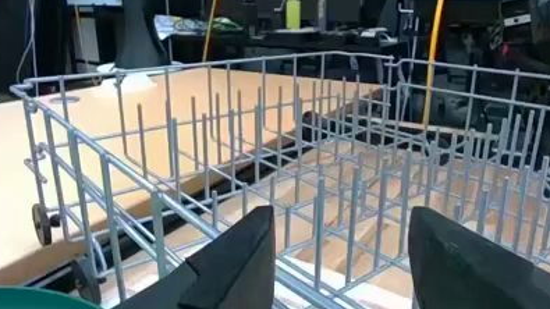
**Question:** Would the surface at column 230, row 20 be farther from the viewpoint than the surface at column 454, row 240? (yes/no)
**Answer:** yes

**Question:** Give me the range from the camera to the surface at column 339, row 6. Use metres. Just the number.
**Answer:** 2.19

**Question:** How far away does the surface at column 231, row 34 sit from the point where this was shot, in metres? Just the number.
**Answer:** 2.35

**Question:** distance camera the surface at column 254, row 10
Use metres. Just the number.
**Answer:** 2.37

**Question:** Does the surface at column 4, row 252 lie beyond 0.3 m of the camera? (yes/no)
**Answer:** yes

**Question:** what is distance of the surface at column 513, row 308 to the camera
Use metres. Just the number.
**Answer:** 0.06

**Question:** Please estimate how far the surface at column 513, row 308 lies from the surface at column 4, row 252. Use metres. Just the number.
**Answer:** 0.49

